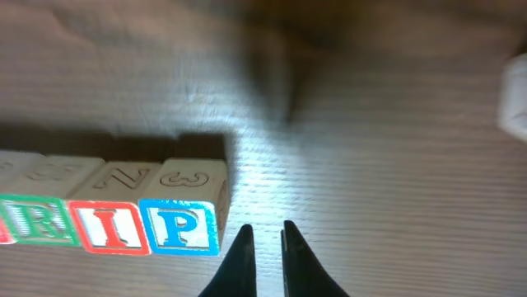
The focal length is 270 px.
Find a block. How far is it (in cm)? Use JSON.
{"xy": [185, 201], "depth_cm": 10.2}
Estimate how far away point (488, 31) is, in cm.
9.7
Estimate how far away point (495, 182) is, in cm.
12.7
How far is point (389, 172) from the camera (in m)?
0.126
